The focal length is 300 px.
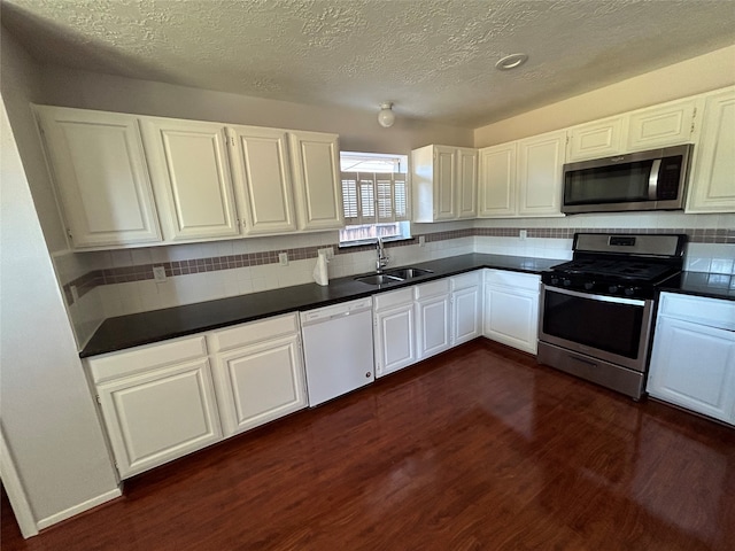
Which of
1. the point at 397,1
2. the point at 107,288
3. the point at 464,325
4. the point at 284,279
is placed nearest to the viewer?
the point at 397,1

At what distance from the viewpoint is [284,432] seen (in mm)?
2230

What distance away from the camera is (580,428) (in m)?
2.10

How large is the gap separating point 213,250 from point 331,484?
73.4 inches

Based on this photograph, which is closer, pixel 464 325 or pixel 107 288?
pixel 107 288

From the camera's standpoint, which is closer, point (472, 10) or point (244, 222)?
point (472, 10)

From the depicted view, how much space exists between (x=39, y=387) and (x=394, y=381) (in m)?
2.33

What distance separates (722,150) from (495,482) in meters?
2.67

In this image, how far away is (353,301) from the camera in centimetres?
247

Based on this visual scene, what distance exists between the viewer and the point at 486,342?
3.50 metres

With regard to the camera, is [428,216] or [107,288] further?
[428,216]

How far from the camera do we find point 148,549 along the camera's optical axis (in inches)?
58.2

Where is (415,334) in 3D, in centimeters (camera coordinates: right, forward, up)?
(46, 294, -57)

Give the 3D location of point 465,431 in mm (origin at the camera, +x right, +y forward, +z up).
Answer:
(693, 2145, -1098)

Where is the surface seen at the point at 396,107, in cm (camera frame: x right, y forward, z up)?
(28, 296, 164)

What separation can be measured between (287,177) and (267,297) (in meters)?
0.97

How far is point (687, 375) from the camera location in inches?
84.4

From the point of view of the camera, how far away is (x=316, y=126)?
278 centimetres

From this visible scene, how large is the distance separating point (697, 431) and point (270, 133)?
3.58m

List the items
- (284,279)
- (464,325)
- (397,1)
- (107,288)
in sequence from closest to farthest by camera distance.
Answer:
(397,1) < (107,288) < (284,279) < (464,325)

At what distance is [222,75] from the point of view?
2074 mm

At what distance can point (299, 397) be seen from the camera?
2.36 meters

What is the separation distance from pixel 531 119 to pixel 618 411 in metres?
2.93
